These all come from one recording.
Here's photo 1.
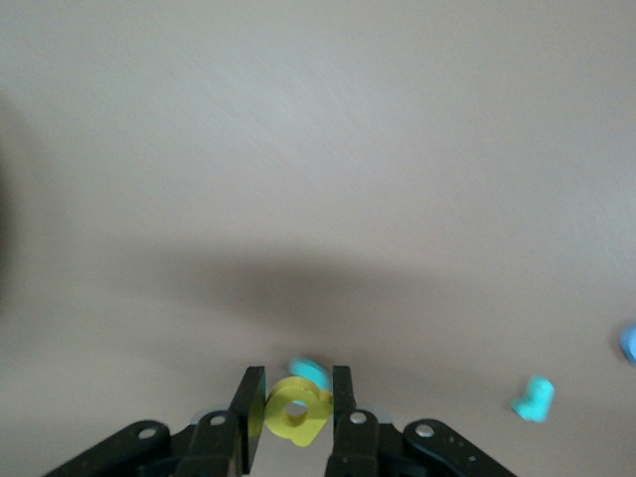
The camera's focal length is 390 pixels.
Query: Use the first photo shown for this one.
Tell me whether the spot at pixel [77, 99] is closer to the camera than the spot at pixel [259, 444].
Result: yes
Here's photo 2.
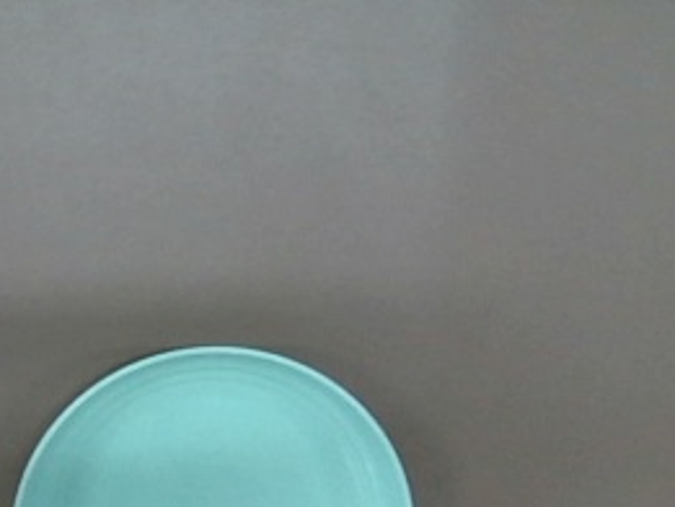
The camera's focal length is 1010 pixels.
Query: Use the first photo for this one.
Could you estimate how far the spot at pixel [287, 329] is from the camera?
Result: Approximately 21.9 centimetres.
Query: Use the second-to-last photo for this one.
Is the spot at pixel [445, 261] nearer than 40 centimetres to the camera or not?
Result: yes
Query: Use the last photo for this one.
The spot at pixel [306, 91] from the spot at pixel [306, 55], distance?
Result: approx 1.7 centimetres
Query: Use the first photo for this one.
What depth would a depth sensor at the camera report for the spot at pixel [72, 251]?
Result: Roughly 20.5 centimetres from the viewpoint.
